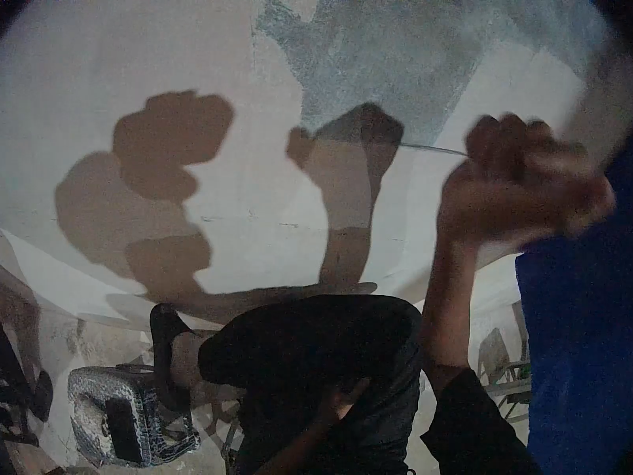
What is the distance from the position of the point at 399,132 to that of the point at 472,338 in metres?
1.539

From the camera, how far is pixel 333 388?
1.292 ft

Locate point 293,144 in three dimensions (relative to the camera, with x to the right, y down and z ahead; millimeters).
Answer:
(-19, -79, 196)

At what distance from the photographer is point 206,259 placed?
34.0cm

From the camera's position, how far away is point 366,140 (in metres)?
0.199

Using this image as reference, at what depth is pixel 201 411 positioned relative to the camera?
27.50 inches

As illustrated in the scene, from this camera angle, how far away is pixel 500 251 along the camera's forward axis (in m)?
0.454

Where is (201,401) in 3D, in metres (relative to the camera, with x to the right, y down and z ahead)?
(-0.453, 0.643, 0.720)

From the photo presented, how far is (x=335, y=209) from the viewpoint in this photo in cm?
27.9

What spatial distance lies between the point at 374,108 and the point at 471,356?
1.572m

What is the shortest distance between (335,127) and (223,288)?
34.8 cm

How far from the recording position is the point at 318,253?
360 millimetres

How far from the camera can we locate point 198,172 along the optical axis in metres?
0.205

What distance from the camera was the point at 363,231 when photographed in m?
0.325

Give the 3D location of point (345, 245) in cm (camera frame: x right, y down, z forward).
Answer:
(4.2, 1.2, 35.3)

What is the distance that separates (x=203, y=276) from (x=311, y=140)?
1.013 feet
